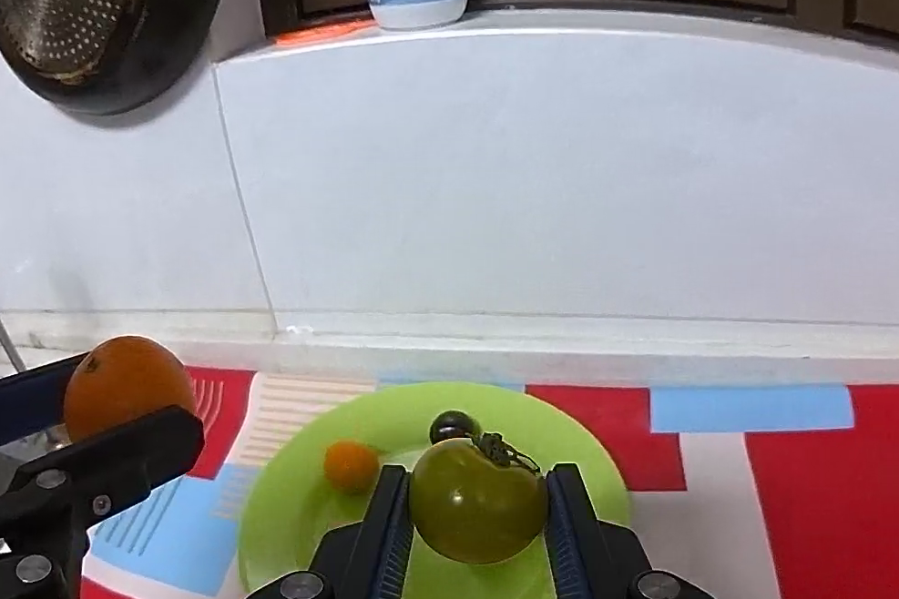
Suppose the robot picks up the small orange fruit at <123, 380>, then the green tomato at <472, 507>. Which way does its hand move between the picks, right or left? Answer in JSON.
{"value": "right"}

Which is safer from a crop that removes the bottom part of the photo, the small orange fruit at <123, 380> or the green tomato at <472, 507>? Answer in JSON.
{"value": "the small orange fruit"}

